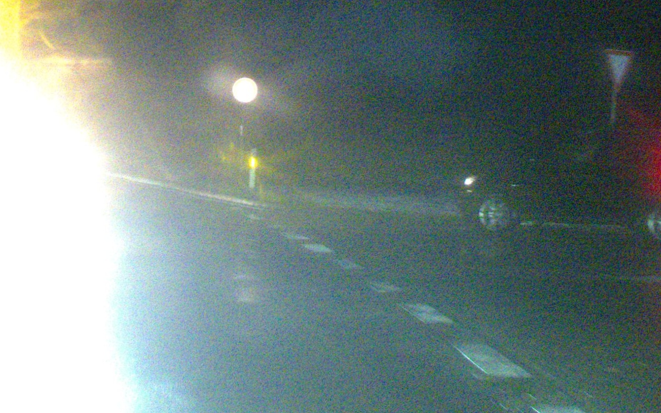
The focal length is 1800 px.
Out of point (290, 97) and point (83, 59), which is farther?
point (83, 59)

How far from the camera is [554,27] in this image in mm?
31173

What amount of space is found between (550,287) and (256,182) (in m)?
26.7

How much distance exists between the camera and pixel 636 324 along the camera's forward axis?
49.7 ft

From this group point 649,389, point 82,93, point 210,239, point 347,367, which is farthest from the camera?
point 82,93

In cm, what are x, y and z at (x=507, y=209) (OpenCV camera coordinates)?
(269, 5, 2744)

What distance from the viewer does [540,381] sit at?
37.6ft

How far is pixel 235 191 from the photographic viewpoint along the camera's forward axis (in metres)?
45.0

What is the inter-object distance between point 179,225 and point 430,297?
28.3m

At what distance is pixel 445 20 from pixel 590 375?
64670 millimetres

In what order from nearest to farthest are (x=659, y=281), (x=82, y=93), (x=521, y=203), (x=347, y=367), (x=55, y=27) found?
(x=347, y=367) → (x=659, y=281) → (x=521, y=203) → (x=82, y=93) → (x=55, y=27)

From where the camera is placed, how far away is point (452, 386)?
11.3 meters

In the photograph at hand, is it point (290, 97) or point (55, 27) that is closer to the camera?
point (290, 97)

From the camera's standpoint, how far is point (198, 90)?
44796 mm

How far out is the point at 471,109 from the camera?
57.7 meters

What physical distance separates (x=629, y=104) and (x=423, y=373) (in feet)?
66.2

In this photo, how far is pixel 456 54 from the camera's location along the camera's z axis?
2986 inches

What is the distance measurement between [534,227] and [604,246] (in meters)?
4.32

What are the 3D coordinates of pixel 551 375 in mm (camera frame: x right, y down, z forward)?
(1426, 1080, 11690)

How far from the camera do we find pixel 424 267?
20.7m

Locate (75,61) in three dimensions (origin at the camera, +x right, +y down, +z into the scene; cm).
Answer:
(-1006, -571, 7055)

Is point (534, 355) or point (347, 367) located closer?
point (347, 367)

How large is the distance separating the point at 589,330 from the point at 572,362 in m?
2.12
